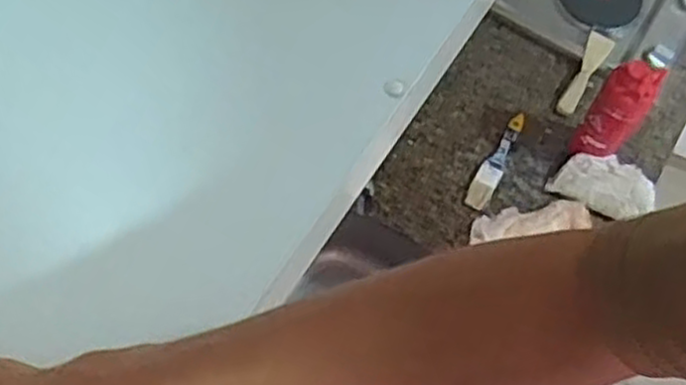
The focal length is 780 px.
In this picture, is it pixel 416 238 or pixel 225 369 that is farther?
pixel 416 238

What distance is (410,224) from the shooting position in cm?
120.3

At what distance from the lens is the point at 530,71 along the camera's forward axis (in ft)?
4.370

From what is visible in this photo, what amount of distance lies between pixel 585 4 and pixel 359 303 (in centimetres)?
113.9

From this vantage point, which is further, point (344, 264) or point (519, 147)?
point (344, 264)

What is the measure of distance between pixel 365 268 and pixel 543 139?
0.386 meters

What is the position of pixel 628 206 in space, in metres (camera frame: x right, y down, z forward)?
(0.451, 0.023, 1.204)

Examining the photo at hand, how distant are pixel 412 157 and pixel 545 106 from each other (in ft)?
0.858

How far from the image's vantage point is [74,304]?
2.162ft

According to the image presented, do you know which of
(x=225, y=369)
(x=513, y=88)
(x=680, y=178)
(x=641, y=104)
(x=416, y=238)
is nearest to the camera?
(x=225, y=369)

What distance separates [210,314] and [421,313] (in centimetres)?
39.6

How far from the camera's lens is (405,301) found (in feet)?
1.116

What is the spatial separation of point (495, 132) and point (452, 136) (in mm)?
74

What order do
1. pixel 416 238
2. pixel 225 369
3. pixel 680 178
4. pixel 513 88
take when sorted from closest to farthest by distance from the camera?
1. pixel 225 369
2. pixel 416 238
3. pixel 513 88
4. pixel 680 178

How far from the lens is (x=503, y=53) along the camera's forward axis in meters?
1.344

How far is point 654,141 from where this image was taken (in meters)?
1.270

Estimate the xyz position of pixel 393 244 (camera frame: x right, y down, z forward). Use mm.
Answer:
(80, 82, 1225)

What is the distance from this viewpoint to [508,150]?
1.248 m

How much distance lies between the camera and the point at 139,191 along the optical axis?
2.152ft

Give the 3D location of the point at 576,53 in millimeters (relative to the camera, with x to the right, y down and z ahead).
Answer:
(411, -246, 1350)

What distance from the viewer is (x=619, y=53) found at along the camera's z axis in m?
1.316

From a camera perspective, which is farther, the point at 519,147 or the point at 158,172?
the point at 519,147

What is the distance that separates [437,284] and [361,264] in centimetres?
103.8
